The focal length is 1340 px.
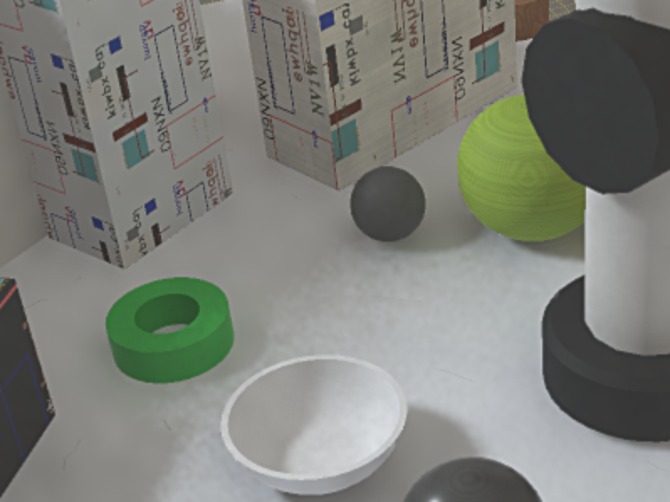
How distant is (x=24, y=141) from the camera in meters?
0.715

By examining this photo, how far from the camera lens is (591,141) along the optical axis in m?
0.503

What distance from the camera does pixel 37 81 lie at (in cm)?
67.7

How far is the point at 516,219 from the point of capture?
66.5 cm

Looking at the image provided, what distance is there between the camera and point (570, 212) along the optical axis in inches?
26.11

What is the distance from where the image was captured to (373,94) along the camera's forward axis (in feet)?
2.461

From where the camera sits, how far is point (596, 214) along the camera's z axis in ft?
1.760

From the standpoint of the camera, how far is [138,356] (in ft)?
2.057

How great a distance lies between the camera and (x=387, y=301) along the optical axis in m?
0.668
